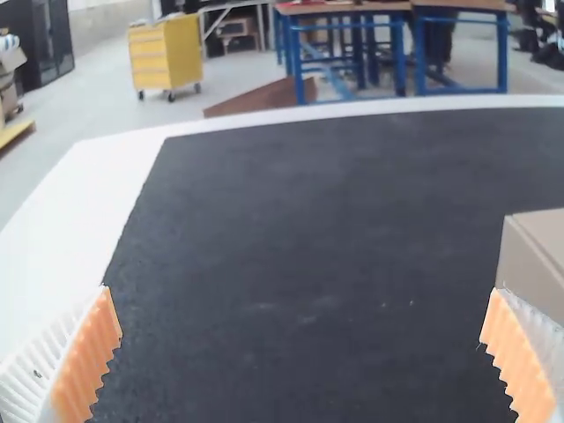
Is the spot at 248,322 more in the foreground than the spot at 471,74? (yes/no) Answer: Yes
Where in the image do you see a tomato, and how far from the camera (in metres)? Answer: I can't find the tomato in this picture.
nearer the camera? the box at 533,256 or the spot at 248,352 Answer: The box at 533,256
